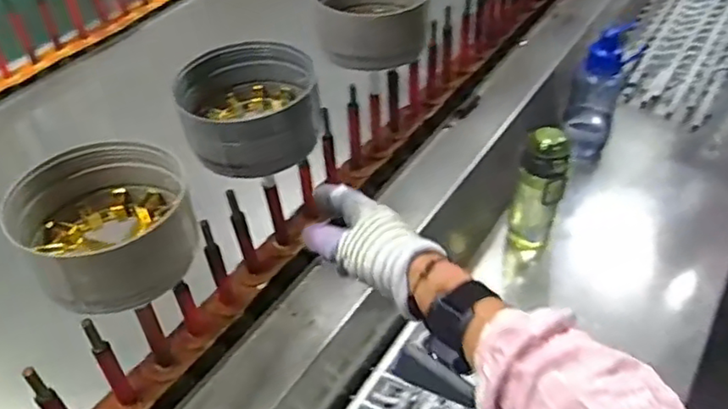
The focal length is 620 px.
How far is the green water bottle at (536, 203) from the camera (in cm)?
94.1
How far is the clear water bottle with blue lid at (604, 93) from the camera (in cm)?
108.4
